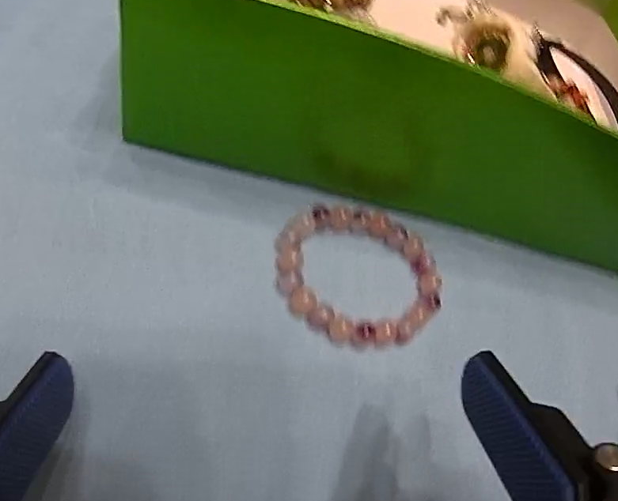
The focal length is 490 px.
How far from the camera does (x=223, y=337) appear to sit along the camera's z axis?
144 mm

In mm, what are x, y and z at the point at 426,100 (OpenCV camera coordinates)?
(35, -43, 134)

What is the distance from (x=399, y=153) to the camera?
0.511ft

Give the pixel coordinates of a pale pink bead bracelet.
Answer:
[357,285]

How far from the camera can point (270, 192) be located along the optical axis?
17.3cm

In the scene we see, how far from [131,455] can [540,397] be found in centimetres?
14.5

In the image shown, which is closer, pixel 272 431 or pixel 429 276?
pixel 272 431

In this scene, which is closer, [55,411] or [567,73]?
[55,411]

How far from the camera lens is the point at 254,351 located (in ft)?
0.47

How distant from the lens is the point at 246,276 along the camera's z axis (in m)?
0.15

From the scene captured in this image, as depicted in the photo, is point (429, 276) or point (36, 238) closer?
point (36, 238)

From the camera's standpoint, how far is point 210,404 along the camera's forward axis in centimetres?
13.3

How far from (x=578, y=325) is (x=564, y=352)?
1.7 centimetres

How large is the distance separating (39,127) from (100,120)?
0.02 m

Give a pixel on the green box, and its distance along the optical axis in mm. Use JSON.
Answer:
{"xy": [392, 143], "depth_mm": 152}

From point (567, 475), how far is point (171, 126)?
0.15 m

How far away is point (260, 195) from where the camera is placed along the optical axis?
17.1cm

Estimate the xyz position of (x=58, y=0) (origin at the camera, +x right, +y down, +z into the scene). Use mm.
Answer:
(-119, -120, 190)

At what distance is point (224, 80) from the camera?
0.444ft
